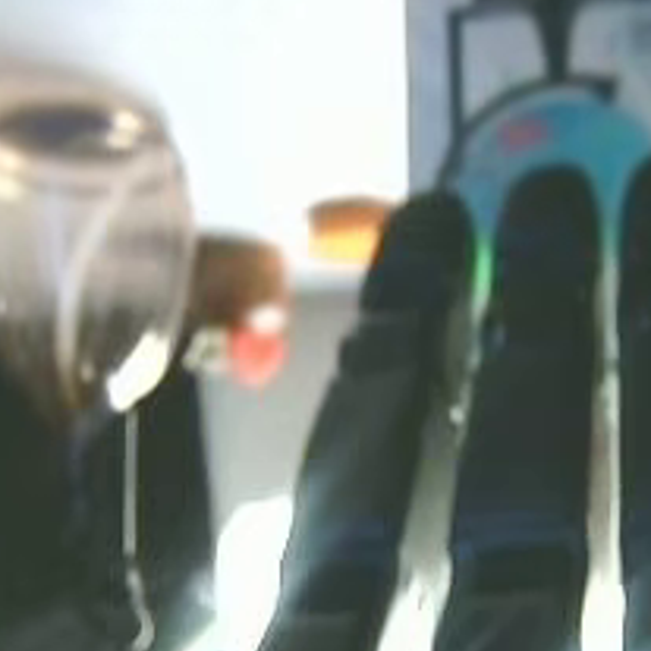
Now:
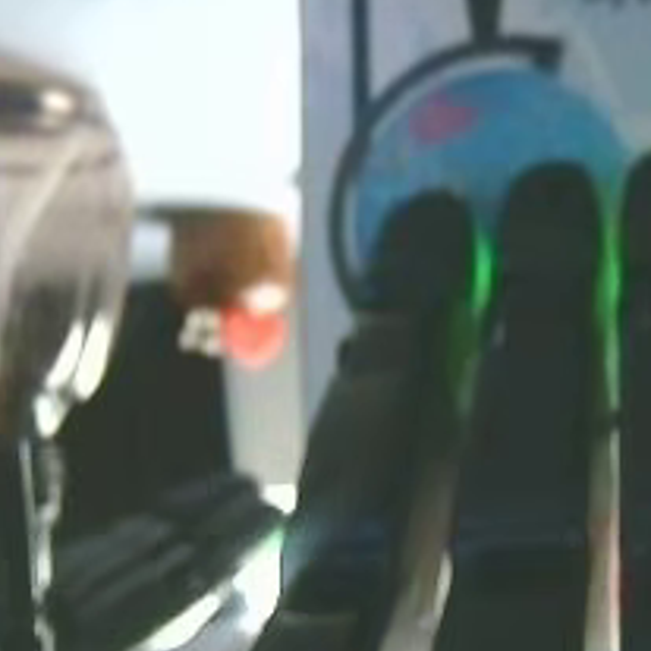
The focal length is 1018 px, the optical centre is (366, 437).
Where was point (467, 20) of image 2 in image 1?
[542, 61]
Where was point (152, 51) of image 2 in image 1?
[239, 90]
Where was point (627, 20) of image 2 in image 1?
out of view
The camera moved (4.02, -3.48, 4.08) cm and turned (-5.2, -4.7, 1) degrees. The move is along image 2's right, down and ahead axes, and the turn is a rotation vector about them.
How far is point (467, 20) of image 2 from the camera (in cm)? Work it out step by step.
Same point in image 1: (542, 61)
Lens distortion: small
Corrected for the turn = (542, 61) rotated by (5.2, 4.7, -1) degrees = (630, -60)
Shift in x = 630 - 467 = 163 px
Pixels from centre = 630 - 366 = 264 px
Depth = (focal length * move right - pixels from centre * move ahead) / shift = (1018 * 4.02 - 264 * 4.08) / 163 = (4092.36 - 1077.12) / 163 = 3015.24 / 163 = 18.5 cm
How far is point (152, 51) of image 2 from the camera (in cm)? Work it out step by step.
Same point in image 1: (239, 90)
Lens distortion: small
Corrected for the turn = (239, 90) rotated by (5.2, 4.7, -1) degrees = (313, -12)
Shift in x = 313 - 152 = 161 px
Pixels from centre = 313 - 366 = -53 px
Depth = (focal length * move right - pixels from centre * move ahead) / shift = (1018 * 4.02 - (-53) * 4.08) / 161 = (4092.36 - (-216.24)) / 161 = 4308.6 / 161 = 26.8 cm
